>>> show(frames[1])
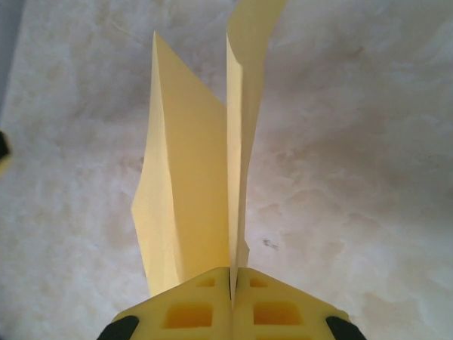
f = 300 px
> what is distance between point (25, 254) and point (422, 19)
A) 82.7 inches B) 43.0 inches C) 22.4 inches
C
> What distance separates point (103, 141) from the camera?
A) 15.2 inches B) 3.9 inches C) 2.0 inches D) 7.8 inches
A
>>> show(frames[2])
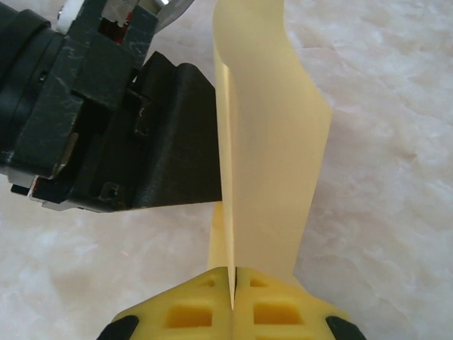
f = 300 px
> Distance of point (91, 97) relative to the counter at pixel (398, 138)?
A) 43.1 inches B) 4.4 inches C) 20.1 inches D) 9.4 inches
D
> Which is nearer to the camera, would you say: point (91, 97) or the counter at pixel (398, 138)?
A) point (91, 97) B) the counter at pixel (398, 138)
A
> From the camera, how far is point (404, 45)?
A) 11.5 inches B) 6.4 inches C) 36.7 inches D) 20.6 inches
A
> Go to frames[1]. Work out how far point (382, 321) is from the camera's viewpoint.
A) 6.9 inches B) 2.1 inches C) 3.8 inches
A
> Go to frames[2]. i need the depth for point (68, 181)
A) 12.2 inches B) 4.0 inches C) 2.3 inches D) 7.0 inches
B
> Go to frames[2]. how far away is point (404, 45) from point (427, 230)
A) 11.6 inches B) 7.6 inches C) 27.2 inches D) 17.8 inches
B
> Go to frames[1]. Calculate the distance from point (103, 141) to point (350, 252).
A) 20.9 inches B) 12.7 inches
B
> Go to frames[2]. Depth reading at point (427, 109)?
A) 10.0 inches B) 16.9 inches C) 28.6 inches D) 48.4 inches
A
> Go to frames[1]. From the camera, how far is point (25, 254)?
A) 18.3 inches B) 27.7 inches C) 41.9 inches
A
